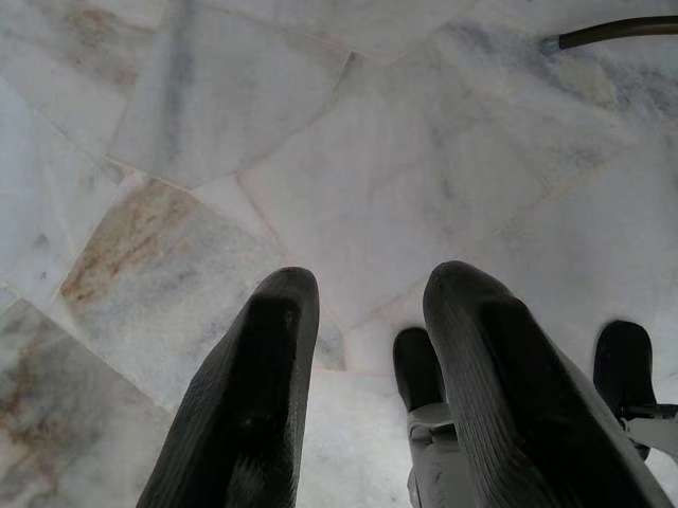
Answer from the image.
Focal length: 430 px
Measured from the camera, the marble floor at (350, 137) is 0.699m away.
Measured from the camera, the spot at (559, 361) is 0.066m away.
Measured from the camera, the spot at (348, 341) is 0.678m away.
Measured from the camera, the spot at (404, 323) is 0.671m away.
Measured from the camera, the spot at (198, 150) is 0.727m away.
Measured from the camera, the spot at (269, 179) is 0.709m away.
